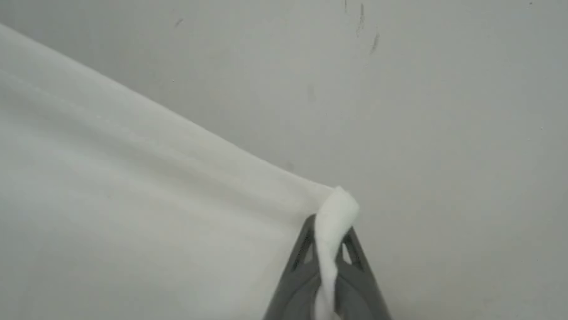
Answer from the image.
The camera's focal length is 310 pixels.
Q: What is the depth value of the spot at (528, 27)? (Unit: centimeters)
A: 21.2 centimeters
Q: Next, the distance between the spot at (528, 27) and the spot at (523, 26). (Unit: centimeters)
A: 0.4 centimeters
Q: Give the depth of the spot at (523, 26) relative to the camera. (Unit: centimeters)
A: 21.4 centimeters
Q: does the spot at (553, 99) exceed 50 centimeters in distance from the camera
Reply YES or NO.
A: NO
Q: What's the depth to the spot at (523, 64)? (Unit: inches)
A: 8.8 inches
